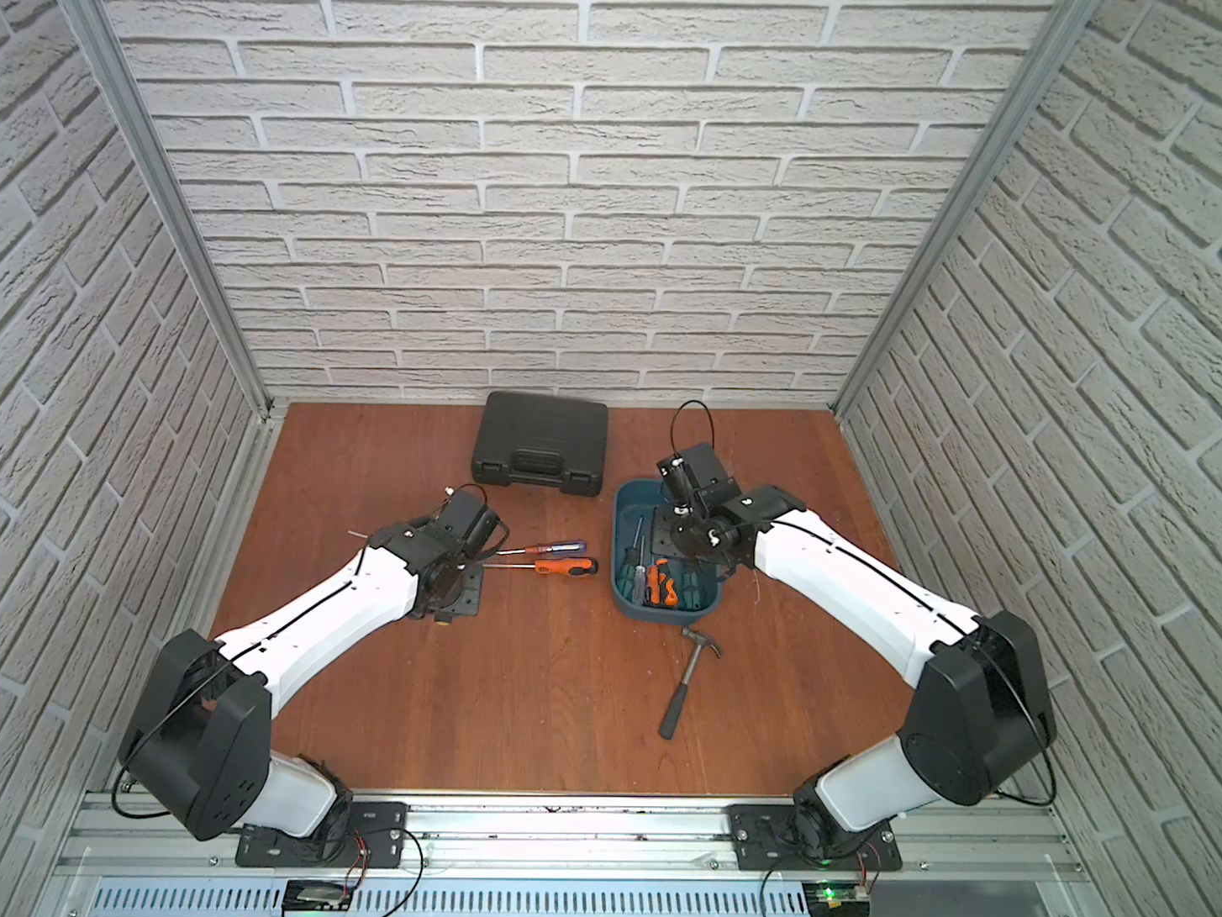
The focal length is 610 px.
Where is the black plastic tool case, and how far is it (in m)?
(509, 423), 1.164 m
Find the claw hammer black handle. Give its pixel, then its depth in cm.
(670, 723), 84.4 cm
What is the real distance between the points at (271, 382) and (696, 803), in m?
1.05
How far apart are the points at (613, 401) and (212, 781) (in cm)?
99.5
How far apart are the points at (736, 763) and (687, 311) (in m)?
0.74
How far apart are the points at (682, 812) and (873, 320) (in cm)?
89.7
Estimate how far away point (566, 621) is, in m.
0.94
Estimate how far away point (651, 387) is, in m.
1.24
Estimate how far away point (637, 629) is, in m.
0.94
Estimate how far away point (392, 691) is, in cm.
87.2
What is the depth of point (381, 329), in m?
1.13
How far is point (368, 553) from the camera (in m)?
0.59
